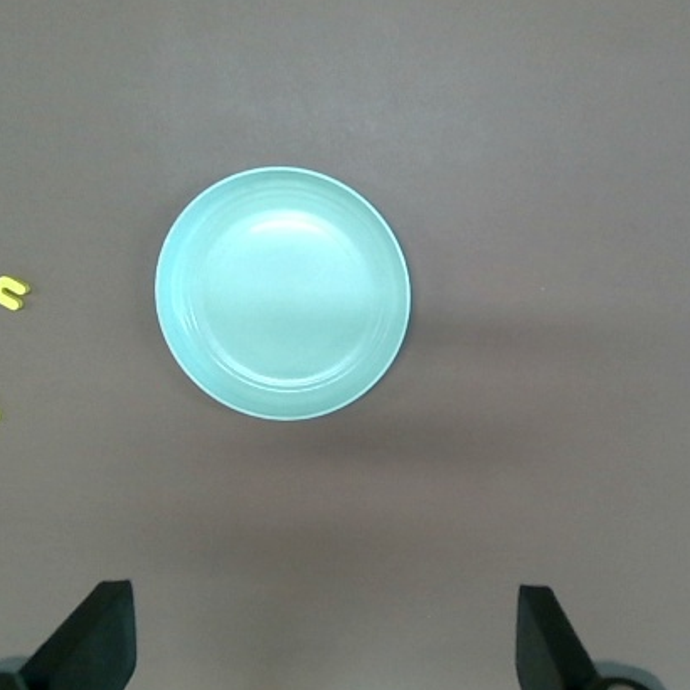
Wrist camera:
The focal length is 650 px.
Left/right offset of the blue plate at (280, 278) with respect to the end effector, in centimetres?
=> Roughly 6.3 cm to the left.
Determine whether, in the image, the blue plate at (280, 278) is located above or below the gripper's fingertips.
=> In the image, the blue plate at (280, 278) is above the gripper's fingertips.
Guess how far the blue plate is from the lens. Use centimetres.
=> The camera is 52.7 cm from the blue plate.
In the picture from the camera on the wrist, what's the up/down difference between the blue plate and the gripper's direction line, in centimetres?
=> Looks like 8.6 cm up.
